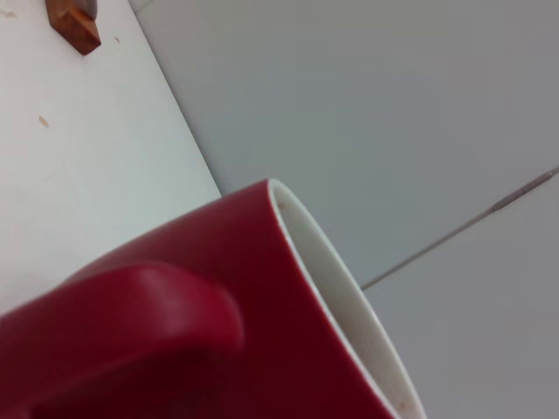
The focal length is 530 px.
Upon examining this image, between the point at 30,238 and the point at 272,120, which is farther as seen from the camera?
the point at 272,120

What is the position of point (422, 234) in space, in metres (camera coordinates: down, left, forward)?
(0.020, -0.114, 0.441)

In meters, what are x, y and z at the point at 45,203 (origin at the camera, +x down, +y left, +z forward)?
(-0.003, 0.097, 0.217)

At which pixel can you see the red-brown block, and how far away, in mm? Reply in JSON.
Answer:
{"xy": [74, 21], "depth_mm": 336}

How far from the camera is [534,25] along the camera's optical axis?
17.49 inches

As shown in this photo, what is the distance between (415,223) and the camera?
1.459 ft

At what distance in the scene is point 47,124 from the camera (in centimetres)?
25.6

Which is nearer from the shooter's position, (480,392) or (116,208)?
(116,208)

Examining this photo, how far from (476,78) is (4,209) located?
38.7 centimetres

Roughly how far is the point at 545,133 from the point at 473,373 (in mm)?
200

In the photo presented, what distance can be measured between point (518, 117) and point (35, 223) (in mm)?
375

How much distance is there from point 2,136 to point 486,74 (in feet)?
1.241

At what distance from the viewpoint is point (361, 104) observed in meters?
0.486

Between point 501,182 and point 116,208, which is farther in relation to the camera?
point 501,182

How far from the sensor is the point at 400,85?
1.561 ft

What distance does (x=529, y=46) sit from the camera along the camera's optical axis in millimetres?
442

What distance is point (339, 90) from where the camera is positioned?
498 mm

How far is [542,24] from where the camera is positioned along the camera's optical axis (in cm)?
44.2
